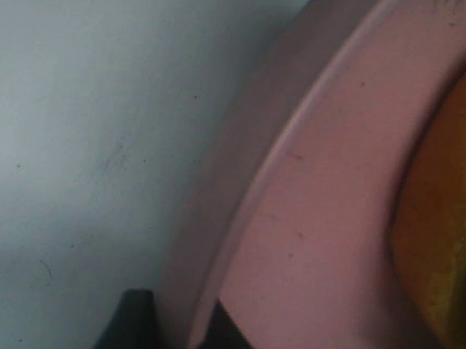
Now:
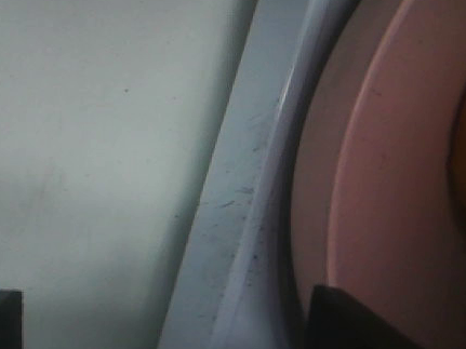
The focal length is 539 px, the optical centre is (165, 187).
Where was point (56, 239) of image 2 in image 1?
[109, 206]
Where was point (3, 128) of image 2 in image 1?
[95, 102]
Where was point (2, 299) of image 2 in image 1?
on the gripper
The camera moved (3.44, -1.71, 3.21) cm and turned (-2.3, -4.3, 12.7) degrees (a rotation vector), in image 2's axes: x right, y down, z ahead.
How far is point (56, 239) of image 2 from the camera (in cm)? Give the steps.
In image 1: (109, 206)
Lens distortion: small
With the camera's turn undone = (109, 206) rotated by (2.3, 4.3, -12.7) degrees = (152, 192)
Shift in x = 152 - 56 = 96 px
Pixels from centre = 152 - 165 = -13 px
Depth = (focal length * move right - pixels from centre * move ahead) / shift = (539 * 3.44 - (-13) * 3.21) / 96 = (1854.16 - (-41.73)) / 96 = 1895.89 / 96 = 19.7 cm
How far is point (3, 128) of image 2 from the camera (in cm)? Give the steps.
In image 1: (95, 102)
Lens distortion: small
With the camera's turn undone = (95, 102) rotated by (2.3, 4.3, -12.7) degrees = (116, 94)
Shift in x = 116 - 3 = 113 px
Pixels from centre = 116 - 165 = -49 px
Depth = (focal length * move right - pixels from centre * move ahead) / shift = (539 * 3.44 - (-49) * 3.21) / 113 = (1854.16 - (-157.29)) / 113 = 2011.45 / 113 = 17.8 cm
